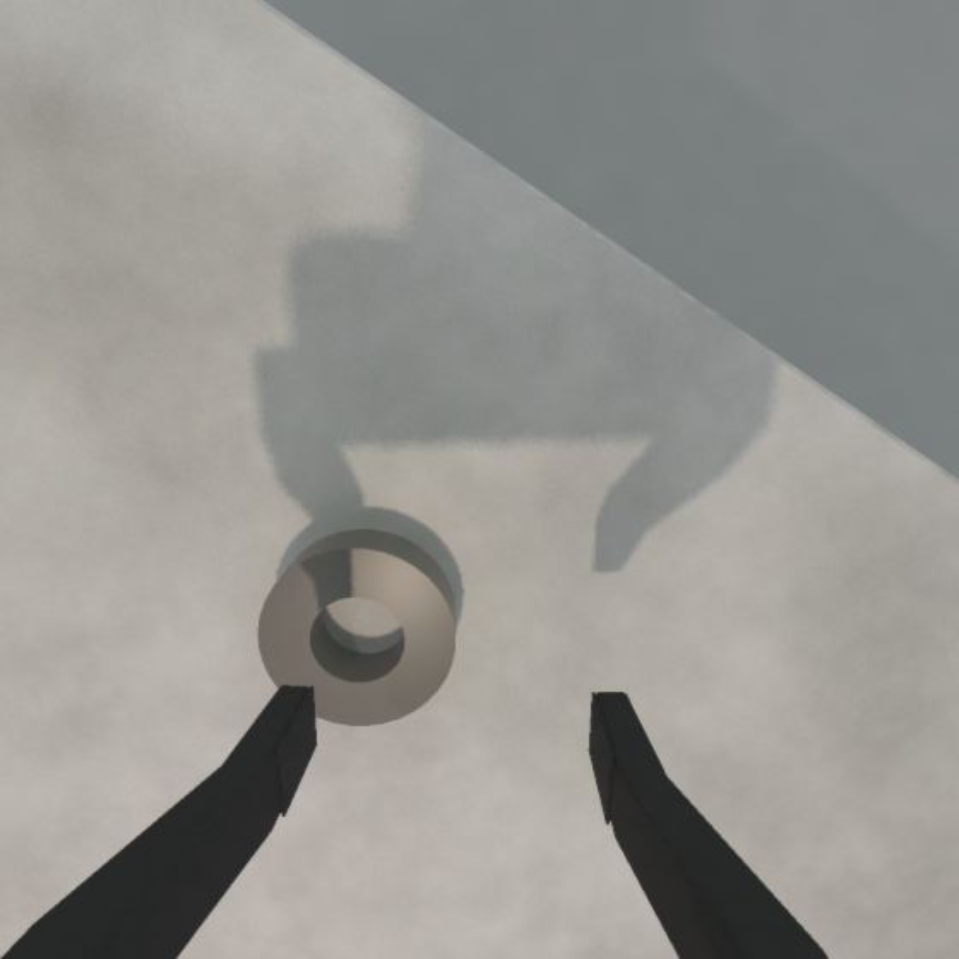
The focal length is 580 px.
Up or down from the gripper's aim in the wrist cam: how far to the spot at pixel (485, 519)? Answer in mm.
Up 38 mm
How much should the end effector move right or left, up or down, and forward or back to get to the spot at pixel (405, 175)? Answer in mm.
Left 17 mm, then up 150 mm, then forward 56 mm
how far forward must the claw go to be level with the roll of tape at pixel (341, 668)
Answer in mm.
46 mm
